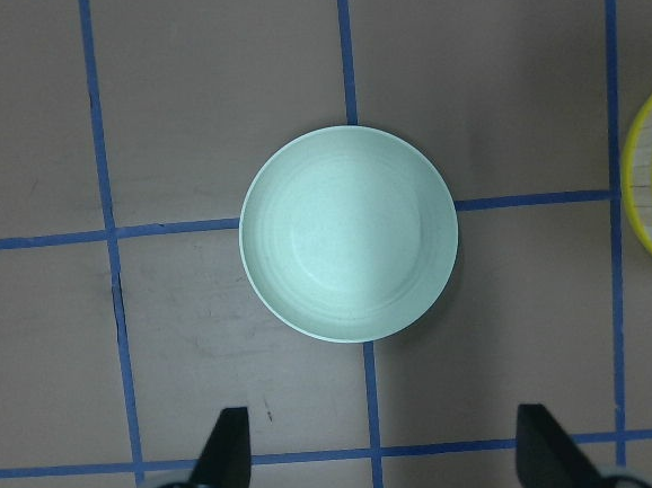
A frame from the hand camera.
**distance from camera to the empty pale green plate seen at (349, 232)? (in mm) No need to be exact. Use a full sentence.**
The camera is separated from the empty pale green plate seen at (349, 232) by 497 millimetres.

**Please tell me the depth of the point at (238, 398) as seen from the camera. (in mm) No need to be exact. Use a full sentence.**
The image puts the point at (238, 398) at a depth of 525 millimetres.

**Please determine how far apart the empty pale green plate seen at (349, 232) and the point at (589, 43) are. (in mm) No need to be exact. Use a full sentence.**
As the crow flies, the empty pale green plate seen at (349, 232) to the point at (589, 43) is 281 millimetres.

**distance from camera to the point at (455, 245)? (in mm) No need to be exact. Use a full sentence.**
Looking through the camera, the point at (455, 245) is about 473 millimetres away.

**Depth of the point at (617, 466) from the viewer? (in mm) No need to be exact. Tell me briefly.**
The point at (617, 466) is at a depth of 509 millimetres.

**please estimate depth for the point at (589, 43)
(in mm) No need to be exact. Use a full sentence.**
The camera's distance to the point at (589, 43) comes out to 467 millimetres.

